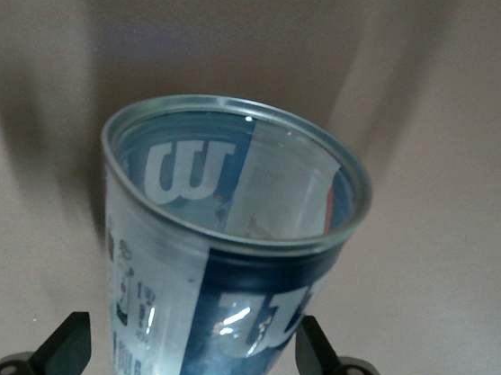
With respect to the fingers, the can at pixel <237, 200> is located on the right.
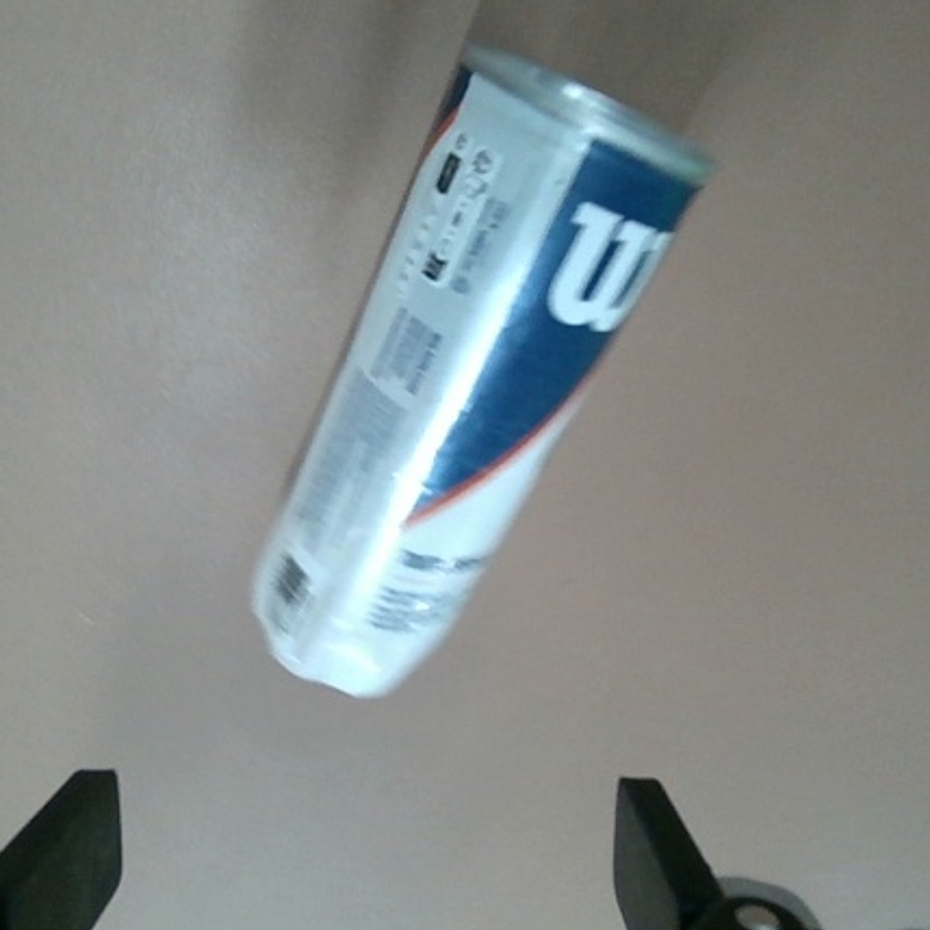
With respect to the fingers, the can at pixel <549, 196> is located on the right.
